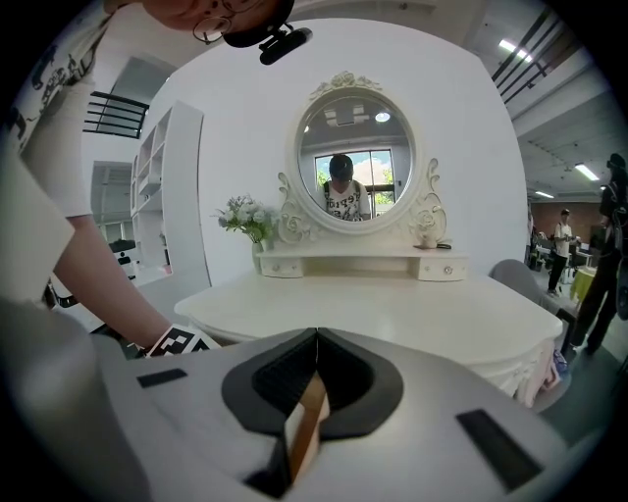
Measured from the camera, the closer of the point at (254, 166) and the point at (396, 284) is the point at (396, 284).
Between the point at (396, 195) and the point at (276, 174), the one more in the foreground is the point at (396, 195).
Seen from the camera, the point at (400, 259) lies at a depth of 497 mm.
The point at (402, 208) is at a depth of 465 mm.
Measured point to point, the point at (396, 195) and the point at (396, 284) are 325 mm apart.
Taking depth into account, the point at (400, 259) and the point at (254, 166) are 746 mm apart.
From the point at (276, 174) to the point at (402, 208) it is 522 mm.
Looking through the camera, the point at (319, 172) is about 556 mm away.
